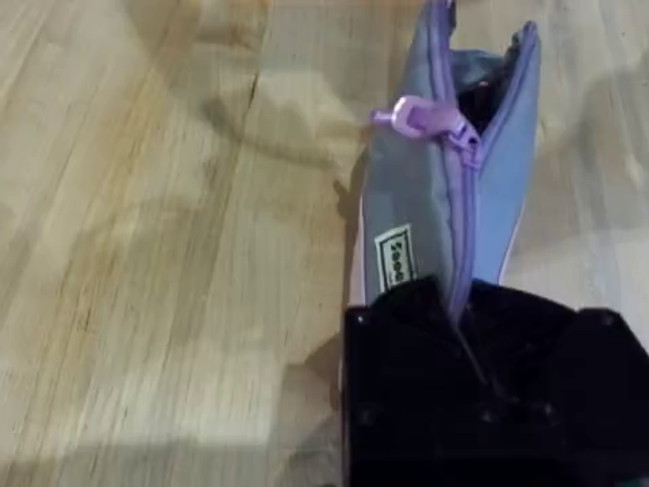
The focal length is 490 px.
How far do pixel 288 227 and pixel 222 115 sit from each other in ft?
0.289

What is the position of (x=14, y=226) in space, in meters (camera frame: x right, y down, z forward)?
(-0.162, -0.009, 0.260)

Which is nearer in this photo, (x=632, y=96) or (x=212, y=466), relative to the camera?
(x=212, y=466)

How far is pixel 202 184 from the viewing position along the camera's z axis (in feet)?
0.950

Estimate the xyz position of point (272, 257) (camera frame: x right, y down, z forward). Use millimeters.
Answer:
(-29, 8, 277)

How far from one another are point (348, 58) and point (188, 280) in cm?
19.8

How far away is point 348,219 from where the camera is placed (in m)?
0.296

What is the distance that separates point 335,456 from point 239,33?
28.0 cm

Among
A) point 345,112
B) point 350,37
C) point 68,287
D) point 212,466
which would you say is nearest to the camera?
point 212,466

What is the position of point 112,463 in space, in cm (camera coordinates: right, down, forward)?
(-9.4, 9.8, 22.0)

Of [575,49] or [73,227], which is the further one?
[575,49]

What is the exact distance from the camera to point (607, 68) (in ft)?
1.317

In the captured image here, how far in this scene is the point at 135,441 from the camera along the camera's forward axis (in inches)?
8.89

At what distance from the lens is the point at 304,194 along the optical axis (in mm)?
299

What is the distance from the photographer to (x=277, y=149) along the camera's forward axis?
0.309 metres

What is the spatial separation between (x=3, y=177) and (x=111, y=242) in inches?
2.76

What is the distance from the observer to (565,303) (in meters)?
0.297

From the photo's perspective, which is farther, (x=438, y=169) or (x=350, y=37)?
(x=350, y=37)

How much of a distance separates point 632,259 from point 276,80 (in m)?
0.264

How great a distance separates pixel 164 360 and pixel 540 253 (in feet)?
0.759

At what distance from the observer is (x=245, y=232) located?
28.1 cm

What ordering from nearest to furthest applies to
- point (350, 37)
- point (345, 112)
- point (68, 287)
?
point (68, 287), point (345, 112), point (350, 37)

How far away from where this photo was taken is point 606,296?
30.4cm
